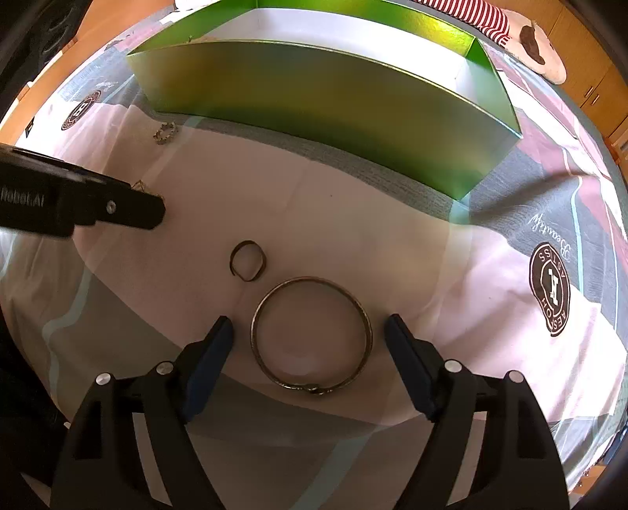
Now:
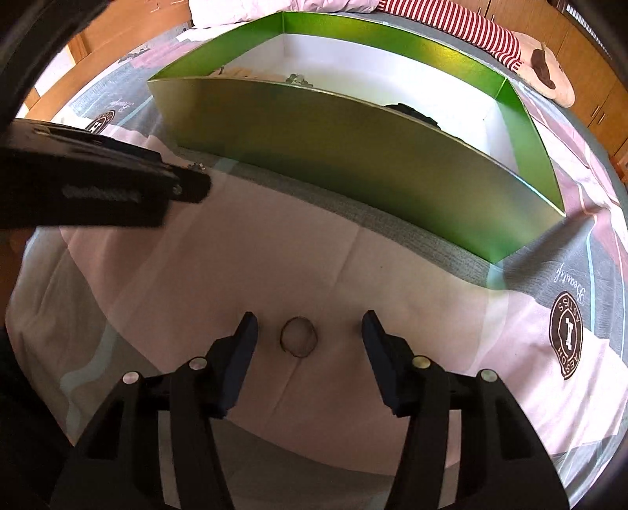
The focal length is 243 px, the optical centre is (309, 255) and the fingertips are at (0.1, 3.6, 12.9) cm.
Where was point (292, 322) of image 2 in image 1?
[242, 247]
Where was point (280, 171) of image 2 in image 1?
[244, 121]
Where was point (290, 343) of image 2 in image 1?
[239, 266]
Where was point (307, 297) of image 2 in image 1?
[257, 224]
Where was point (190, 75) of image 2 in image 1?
[163, 45]
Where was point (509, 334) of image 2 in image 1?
[479, 274]
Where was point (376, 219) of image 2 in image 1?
[327, 153]
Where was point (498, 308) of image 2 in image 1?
[461, 241]
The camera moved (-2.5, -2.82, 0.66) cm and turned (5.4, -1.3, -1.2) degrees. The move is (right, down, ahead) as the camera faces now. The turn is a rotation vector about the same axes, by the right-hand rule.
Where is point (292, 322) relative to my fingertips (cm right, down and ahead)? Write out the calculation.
Same point in image 1: (242, 247)
Lens distortion: small
Without the rotation = (242, 247) rotated by (-5.4, 1.3, 1.2) degrees = (248, 269)
Shift in y = 269 - 322 = -53 px
Pixels from centre = 269 - 255 = 14 px
Depth = (focal length × move down - pixels from centre × move ahead) / shift = (243 × (-2.82) - 14 × 0.66) / (-53) = (-685.26 - 9.24) / (-53) = -694.5 / (-53) = 13.1 cm
Right of the camera = (x - centre x) × depth / focal length = (292 - 309) × 13.1 / 243 = -0.9 cm
Down from the camera = (y - centre y) × depth / focal length = (322 - 255) × 13.1 / 243 = 3.6 cm
Offset = (right, down, depth) - fingertips = (-0.9, 3.6, 13.1) - (0.1, 3.6, 12.9) = (-1.0, 0.0, 0.2) cm
Between the fingers? yes
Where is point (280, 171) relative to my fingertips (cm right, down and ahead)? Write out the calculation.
Same point in image 1: (244, 121)
Lens distortion: too large to triangulate
Estimated depth ≈ 15.6 cm
Right of the camera ≈ -2.0 cm
Down from the camera ≈ -5.7 cm
Offset = (right, down, depth) - fingertips = (-2.0, -5.7, 15.6) - (0.1, 3.6, 12.9) = (-2.1, -9.3, 2.7) cm
Between the fingers? no
